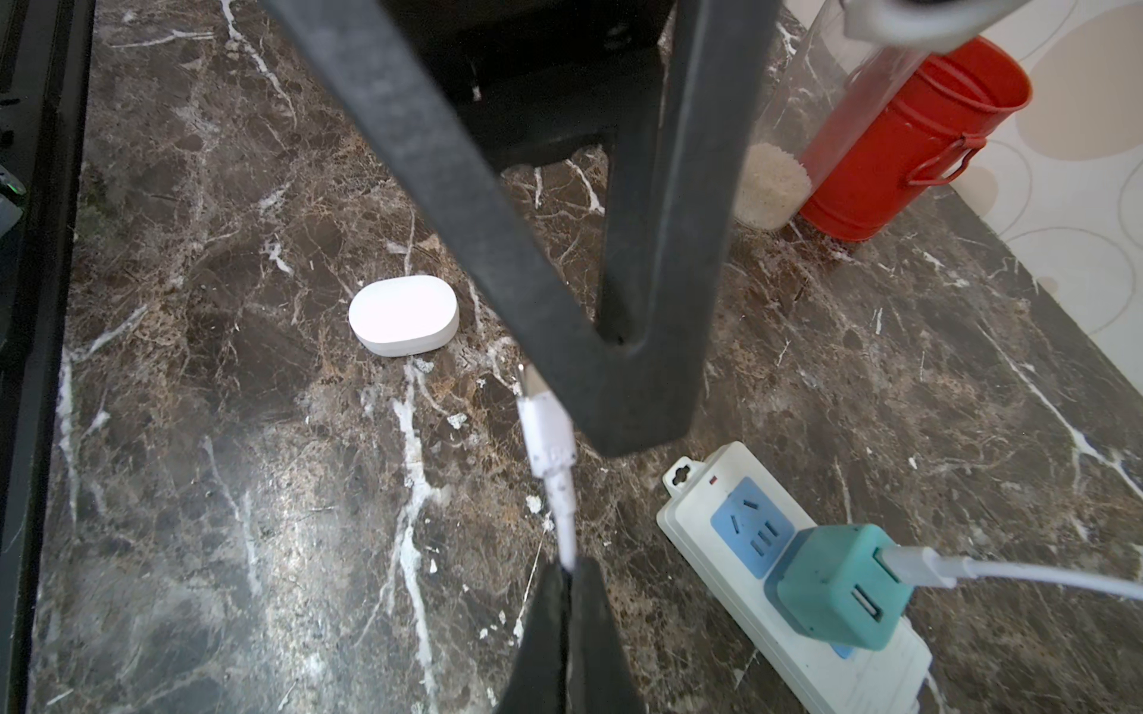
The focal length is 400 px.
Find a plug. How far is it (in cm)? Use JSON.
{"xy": [835, 593], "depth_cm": 15.3}
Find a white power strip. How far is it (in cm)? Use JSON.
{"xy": [859, 680], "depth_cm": 18.3}
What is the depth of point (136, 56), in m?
0.314
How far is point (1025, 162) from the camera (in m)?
0.381
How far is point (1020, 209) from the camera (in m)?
0.392
